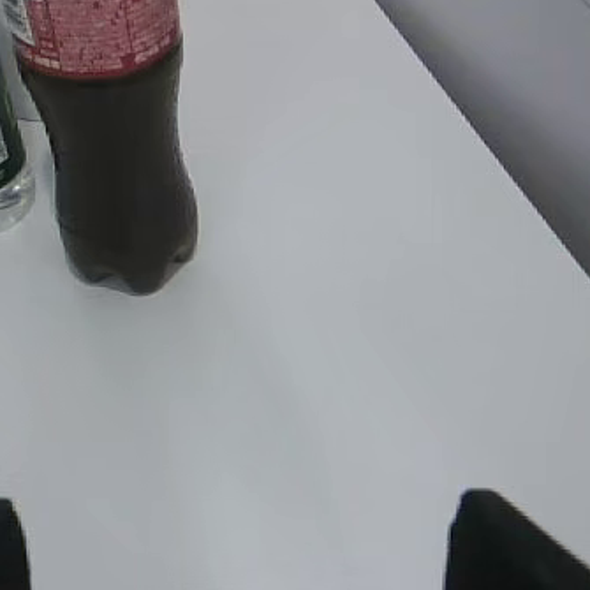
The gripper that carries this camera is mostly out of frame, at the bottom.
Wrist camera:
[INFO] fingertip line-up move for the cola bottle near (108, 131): left: 0.043 m, up: 0.027 m
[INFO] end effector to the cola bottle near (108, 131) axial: 0.215 m
